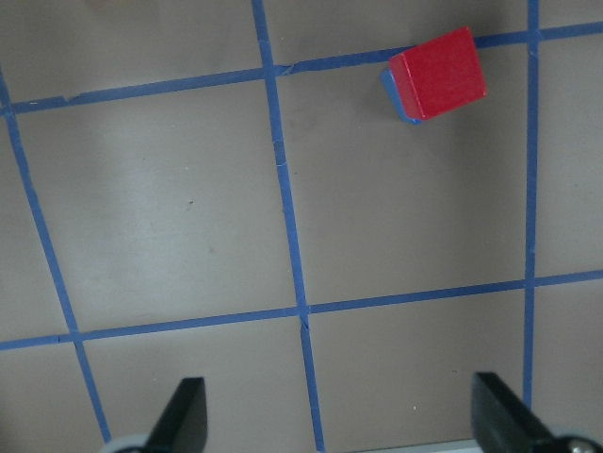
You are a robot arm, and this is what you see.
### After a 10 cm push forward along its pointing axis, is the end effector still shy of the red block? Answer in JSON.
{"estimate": true}

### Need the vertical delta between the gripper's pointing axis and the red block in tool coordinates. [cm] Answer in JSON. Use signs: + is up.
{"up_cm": 14.5}

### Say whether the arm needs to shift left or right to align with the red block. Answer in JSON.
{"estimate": "right"}

